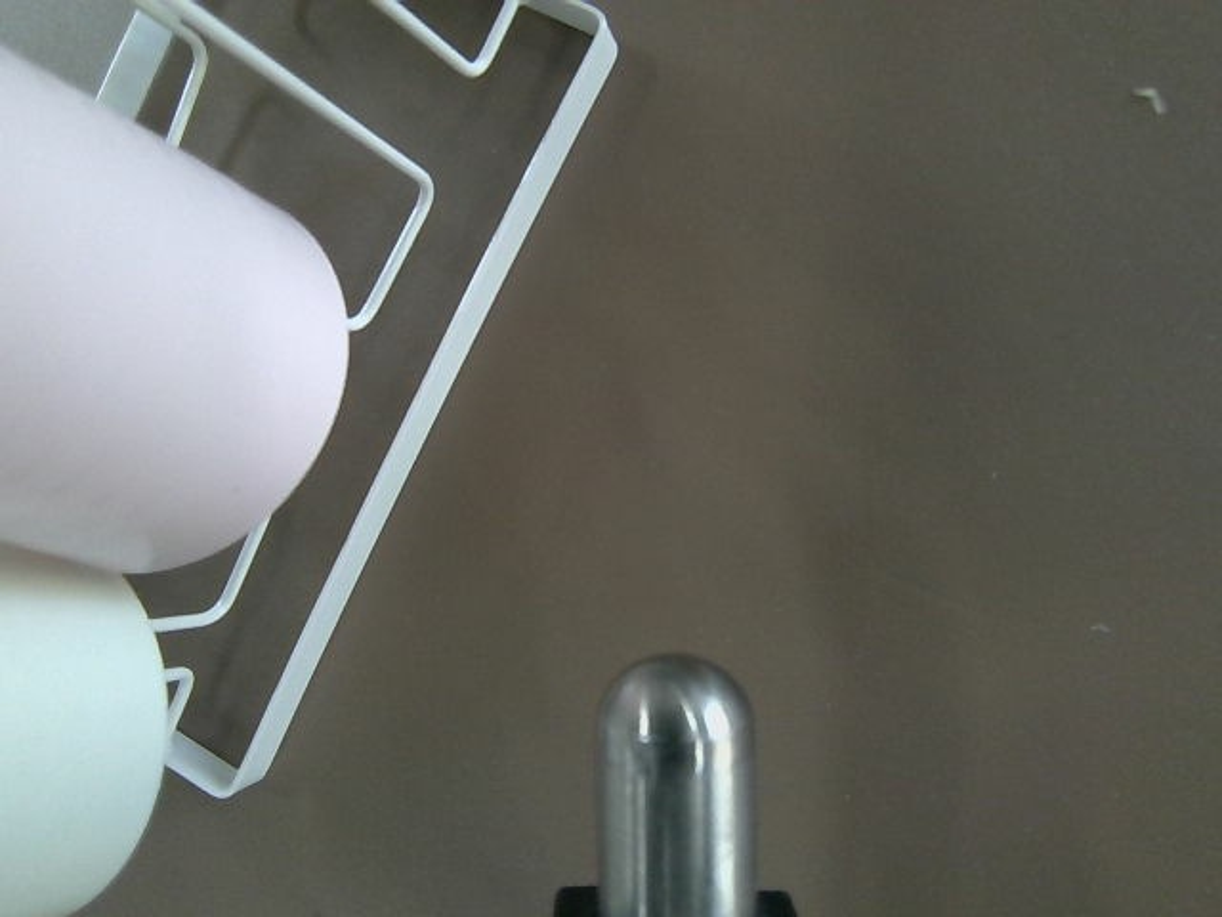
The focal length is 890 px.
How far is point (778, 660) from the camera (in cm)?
21.8
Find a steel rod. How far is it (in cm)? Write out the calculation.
Location: (673, 763)
Endpoints: (600, 786), (751, 786)
Apparent span = 751 − 600 = 151 px
True span ≈ 2.0 cm
Distance = focal length × true span ÷ apparent span = 890 × 2.0 ÷ 151 = 11.8 cm
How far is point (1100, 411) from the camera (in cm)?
20.5
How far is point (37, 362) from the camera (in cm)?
11.4
